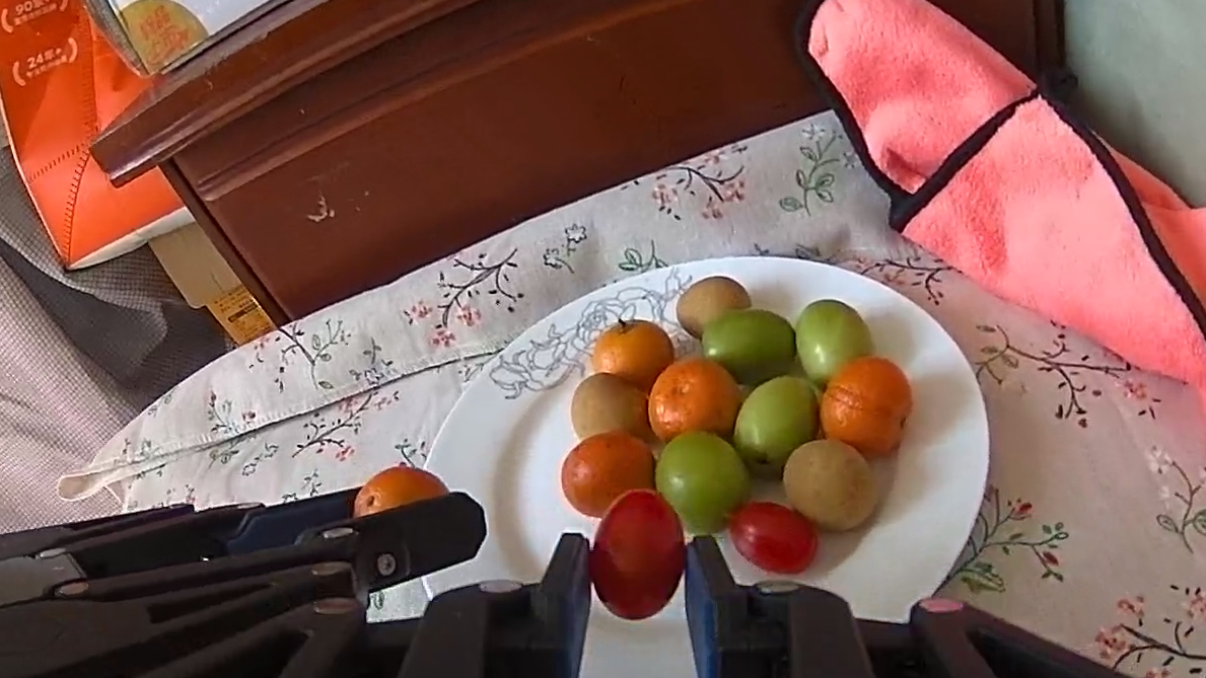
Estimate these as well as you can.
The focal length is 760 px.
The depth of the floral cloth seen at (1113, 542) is 19.6 cm.
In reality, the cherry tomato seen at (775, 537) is 2.0 cm wide.
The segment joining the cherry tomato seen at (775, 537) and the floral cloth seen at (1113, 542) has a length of 10.9 cm.
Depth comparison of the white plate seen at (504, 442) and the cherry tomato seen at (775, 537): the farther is the white plate.
